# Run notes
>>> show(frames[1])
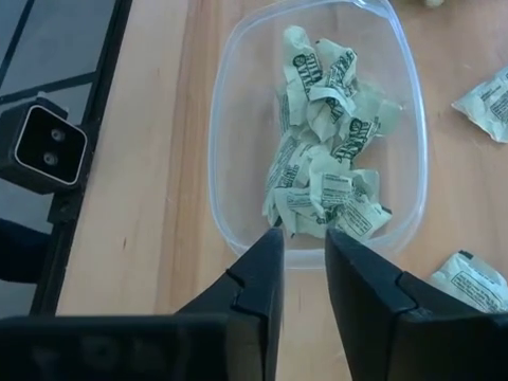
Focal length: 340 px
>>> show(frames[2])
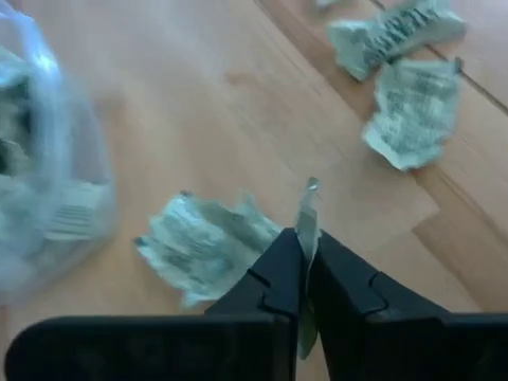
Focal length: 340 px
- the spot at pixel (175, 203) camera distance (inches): 6.0
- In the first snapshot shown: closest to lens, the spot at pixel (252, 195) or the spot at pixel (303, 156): spot at pixel (303, 156)
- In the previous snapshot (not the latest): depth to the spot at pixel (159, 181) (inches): 9.2
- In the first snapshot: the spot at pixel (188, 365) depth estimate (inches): 1.4
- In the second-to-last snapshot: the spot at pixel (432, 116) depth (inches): 7.3
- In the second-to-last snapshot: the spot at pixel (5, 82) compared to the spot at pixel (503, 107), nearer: spot at pixel (503, 107)
